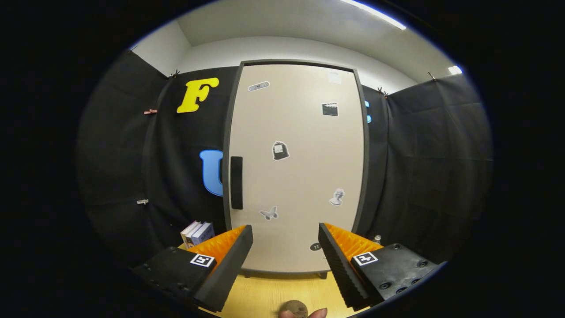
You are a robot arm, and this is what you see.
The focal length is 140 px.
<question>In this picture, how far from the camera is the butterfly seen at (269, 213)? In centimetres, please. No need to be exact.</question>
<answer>39</answer>
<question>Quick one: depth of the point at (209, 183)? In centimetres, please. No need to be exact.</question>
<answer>72</answer>
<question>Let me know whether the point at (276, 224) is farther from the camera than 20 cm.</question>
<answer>Yes</answer>
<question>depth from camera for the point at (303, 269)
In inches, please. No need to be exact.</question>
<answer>16</answer>
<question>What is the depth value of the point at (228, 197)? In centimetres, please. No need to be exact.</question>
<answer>39</answer>
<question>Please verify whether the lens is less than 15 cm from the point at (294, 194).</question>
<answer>No</answer>
